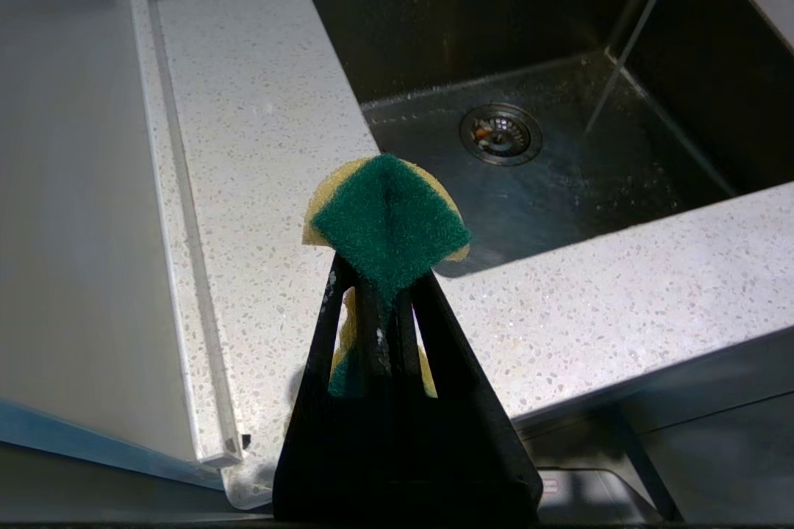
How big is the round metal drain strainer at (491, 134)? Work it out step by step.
Real size: about 11.8 cm
Edge pixels: (460, 134), (540, 134)
Size in the image = 540 - 460 = 80 px
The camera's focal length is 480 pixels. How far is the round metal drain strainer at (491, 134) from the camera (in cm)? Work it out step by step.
Distance from the camera = focal length * real size / size in the image = 480 * 11.8 / 80 = 70.8 cm
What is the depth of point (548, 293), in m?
0.330
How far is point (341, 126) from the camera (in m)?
0.407
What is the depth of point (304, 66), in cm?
44.7
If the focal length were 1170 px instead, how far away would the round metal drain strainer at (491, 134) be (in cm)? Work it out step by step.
Distance from the camera = focal length * real size / size in the image = 1170 * 11.8 / 80 = 172.6 cm
